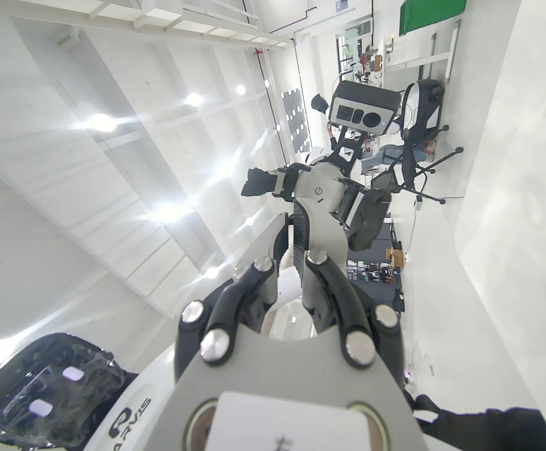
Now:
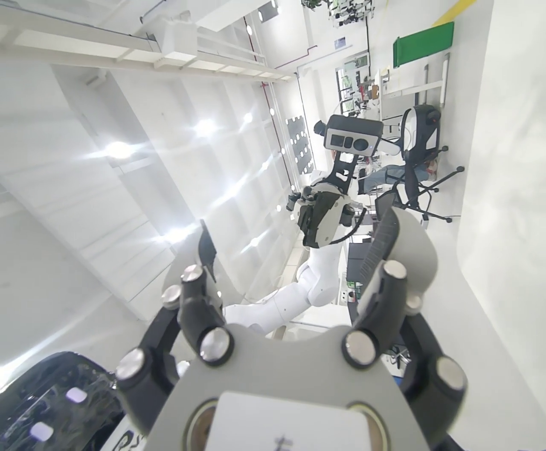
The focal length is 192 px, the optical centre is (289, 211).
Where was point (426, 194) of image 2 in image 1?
[422, 175]
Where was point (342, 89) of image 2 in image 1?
[342, 59]
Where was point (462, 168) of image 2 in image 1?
[461, 149]
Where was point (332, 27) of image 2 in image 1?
out of view
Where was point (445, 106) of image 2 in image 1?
[450, 81]
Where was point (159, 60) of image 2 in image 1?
[139, 18]
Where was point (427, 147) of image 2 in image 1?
[427, 126]
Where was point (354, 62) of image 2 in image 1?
[356, 28]
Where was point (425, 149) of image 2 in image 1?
[425, 128]
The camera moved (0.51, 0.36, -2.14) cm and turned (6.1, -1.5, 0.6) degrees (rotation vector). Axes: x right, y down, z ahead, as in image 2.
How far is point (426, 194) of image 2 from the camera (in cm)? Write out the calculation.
In image 1: (422, 175)
Lens distortion: small
Corrected for the turn = (422, 175) rotated by (-6.1, 1.5, -0.6) degrees = (427, 194)
Disparity in x = 427 - 426 = 1 px, too small to triangulate
Estimated depth: about 274.0 cm
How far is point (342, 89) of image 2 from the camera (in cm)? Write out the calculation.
In image 1: (342, 59)
Lens distortion: small
Corrected for the turn = (342, 59) rotated by (-6.1, 1.5, -0.6) degrees = (342, 88)
Disparity in y = 88 - 89 = -1 px, too small to triangulate
Estimated depth: about 559.6 cm
